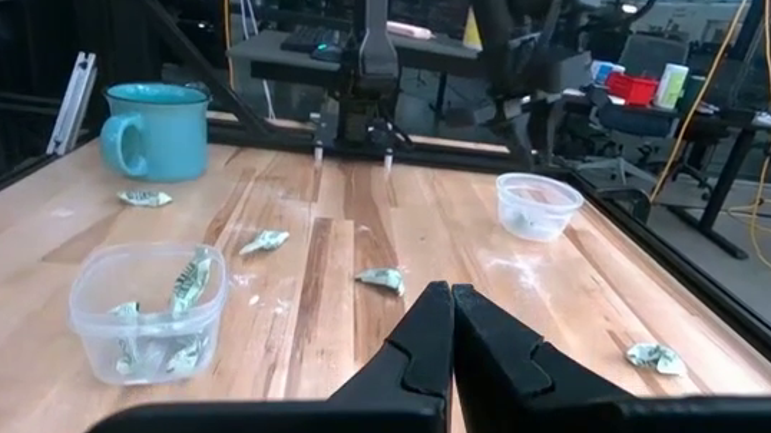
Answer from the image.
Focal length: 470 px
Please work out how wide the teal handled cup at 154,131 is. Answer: 11.1 cm
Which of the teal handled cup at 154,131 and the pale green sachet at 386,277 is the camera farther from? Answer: the teal handled cup
